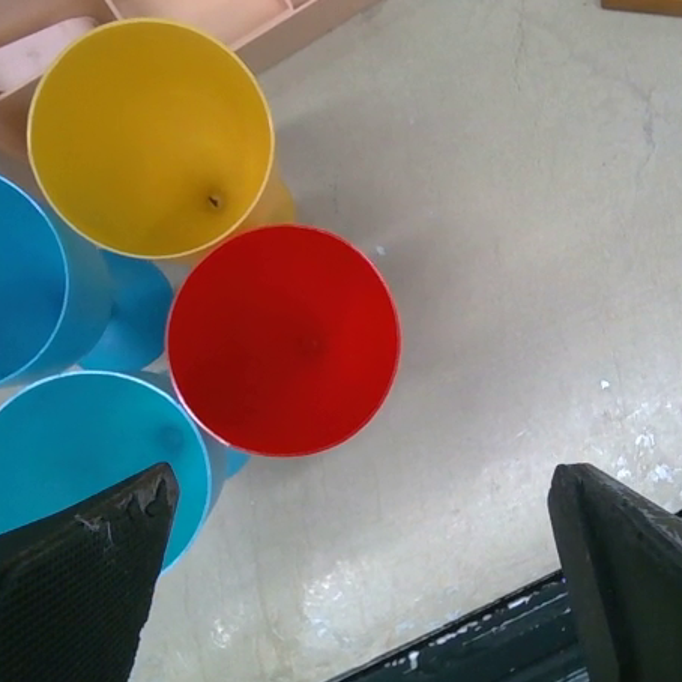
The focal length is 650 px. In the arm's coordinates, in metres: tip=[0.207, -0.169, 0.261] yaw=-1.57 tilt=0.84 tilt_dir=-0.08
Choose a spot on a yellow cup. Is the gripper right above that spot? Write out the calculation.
Yellow cup: pixel (150, 119)
Spot straight below the gripper: (366, 437)
Gap right in the picture ≈ -0.090 m
Gap up in the picture ≈ 0.129 m
Picture right, in the arm's axes = (cos(yaw), sin(yaw)) = (cos(-1.57), sin(-1.57)) = (0.001, -1.000)
Picture up, in the arm's axes = (-sin(yaw), cos(yaw)) = (1.000, 0.001)
Move = gap right × picture right + gap up × picture up = -0.090 × (0.001, -1.000) + 0.129 × (1.000, 0.001) = (0.129, 0.090) m
New position = tip + move = (0.207, -0.169) + (0.129, 0.090) = (0.336, -0.079) m
Distance to move = √(0.129² + 0.090²) = 0.157 m
Lined up (within 0.02 m)? 0.157 ≥ 0.02, so no
